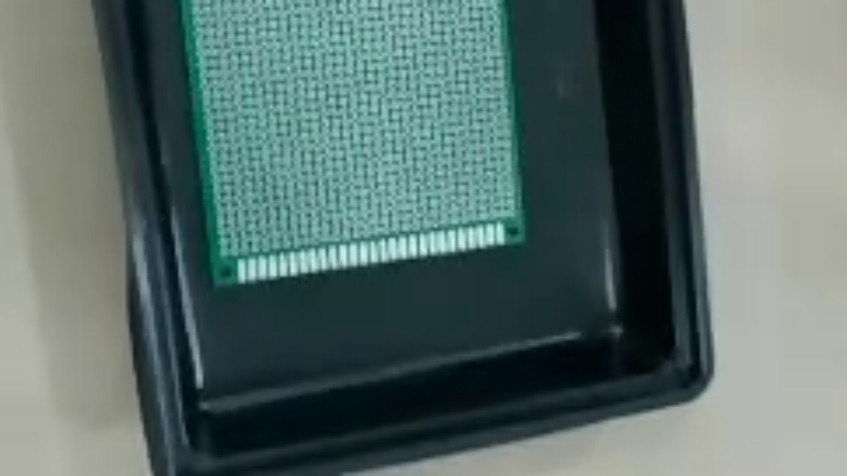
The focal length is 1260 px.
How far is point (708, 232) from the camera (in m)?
0.329
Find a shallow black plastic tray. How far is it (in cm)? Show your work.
Pixel: (316, 376)
Edge pixels: (105, 82), (681, 0)
Apparent span = √((681 − 105)² + (82 − 0)²) = 582 px
True span ≈ 13.4 cm
Distance = focal length × true span ÷ apparent span = 1260 × 13.4 ÷ 582 = 29.0 cm
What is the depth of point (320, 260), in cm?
30.8
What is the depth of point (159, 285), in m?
0.277
